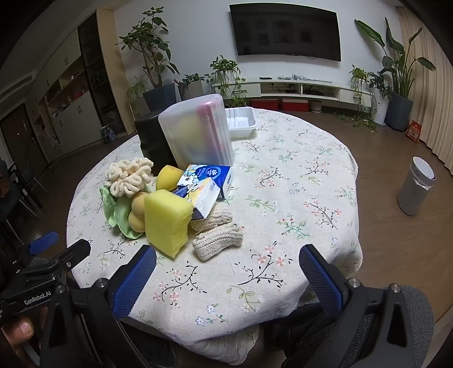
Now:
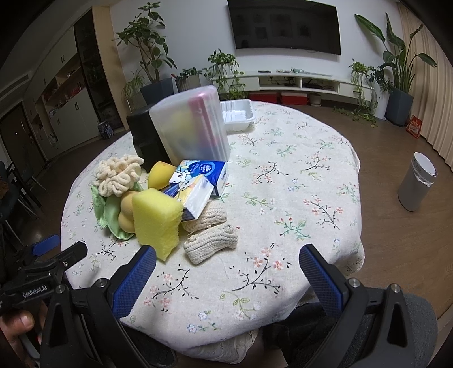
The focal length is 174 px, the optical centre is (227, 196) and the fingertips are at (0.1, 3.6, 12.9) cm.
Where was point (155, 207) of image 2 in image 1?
[167, 207]
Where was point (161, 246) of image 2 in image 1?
[172, 244]
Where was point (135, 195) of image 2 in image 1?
[147, 196]
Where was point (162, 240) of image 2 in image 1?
[173, 238]
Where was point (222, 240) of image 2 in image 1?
[229, 238]
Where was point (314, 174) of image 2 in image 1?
[314, 179]
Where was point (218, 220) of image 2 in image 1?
[224, 220]
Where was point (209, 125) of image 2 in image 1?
[215, 132]
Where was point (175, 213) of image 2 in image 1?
[186, 213]
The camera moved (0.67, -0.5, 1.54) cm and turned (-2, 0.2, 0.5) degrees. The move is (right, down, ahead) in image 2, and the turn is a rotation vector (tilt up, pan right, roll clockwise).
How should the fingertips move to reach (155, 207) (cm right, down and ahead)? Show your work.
Match in image 1: (167, 207)
Lens distortion: too large to triangulate
Depth by eye ≈ 14.8 cm
Right of the camera ≈ -6.5 cm
Down from the camera ≈ 1.0 cm
Offset = (right, down, depth) − fingertips = (-6.5, 1.0, 14.8) − (0.1, 3.6, 12.9) = (-6.6, -2.6, 1.9) cm
Between the fingers? no
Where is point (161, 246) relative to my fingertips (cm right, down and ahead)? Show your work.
Match in image 1: (172, 244)
Lens distortion: too large to triangulate
Depth by eye ≈ 15.8 cm
Right of the camera ≈ -6.4 cm
Down from the camera ≈ 4.9 cm
Offset = (right, down, depth) − fingertips = (-6.4, 4.9, 15.8) − (0.1, 3.6, 12.9) = (-6.5, 1.3, 2.9) cm
Between the fingers? no
